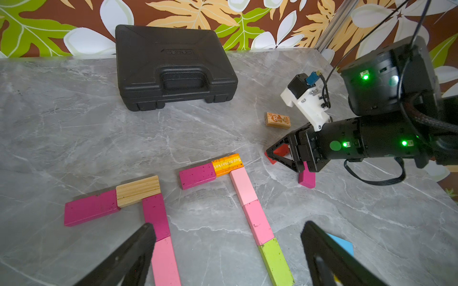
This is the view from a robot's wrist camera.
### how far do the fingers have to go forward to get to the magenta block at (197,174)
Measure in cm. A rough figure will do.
16

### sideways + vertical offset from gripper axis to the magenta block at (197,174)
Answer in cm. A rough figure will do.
left 5 and down 9

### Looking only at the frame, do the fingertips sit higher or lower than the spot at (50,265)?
higher

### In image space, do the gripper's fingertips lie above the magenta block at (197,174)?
no

